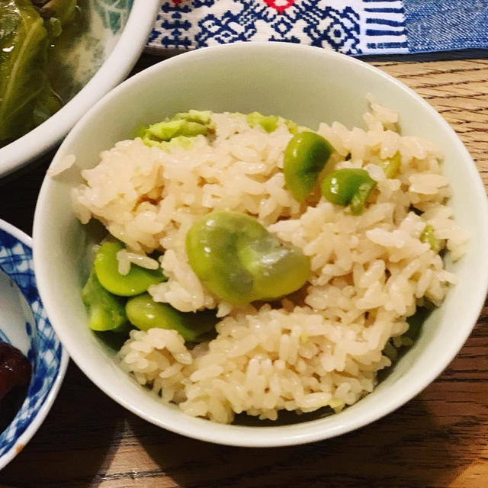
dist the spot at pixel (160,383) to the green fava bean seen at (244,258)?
Approximately 3.6 centimetres

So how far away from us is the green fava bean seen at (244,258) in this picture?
Approximately 21.0 centimetres

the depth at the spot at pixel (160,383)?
Approximately 21.5 centimetres

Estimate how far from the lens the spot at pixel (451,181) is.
Approximately 22.4 centimetres

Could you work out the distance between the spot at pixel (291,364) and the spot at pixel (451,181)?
Approximately 6.1 centimetres

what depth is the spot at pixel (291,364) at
Approximately 20.7 centimetres

